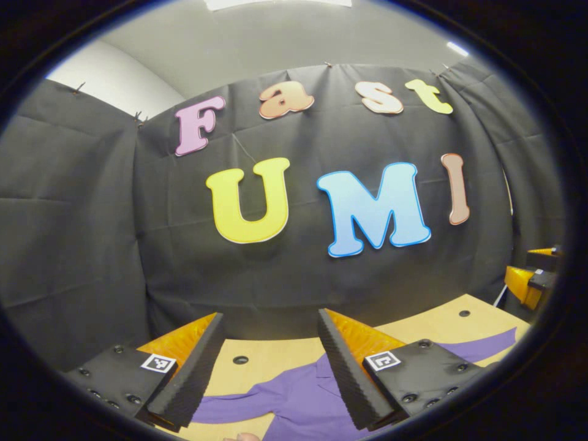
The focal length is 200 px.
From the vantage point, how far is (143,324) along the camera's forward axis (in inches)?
27.65

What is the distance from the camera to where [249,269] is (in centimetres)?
76.6

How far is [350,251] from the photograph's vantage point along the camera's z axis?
2.329ft

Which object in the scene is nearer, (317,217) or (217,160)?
(317,217)

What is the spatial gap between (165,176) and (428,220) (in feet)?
4.280

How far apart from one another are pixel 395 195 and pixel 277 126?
24.97 inches

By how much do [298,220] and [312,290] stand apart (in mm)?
317

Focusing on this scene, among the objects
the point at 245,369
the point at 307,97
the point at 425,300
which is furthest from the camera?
the point at 307,97

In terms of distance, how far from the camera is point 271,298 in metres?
0.739

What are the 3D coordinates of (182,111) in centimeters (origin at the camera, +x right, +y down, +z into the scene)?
(-66.5, -79.2, 89.8)

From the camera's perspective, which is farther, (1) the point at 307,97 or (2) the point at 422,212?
(1) the point at 307,97

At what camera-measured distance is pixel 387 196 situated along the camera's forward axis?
27.51 inches

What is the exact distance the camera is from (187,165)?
34.56 inches

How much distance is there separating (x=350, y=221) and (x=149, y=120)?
57.49 inches

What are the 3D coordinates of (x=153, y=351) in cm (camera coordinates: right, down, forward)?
(-7.9, 8.7, 6.6)

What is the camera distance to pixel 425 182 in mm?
683

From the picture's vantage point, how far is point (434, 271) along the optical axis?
0.666m
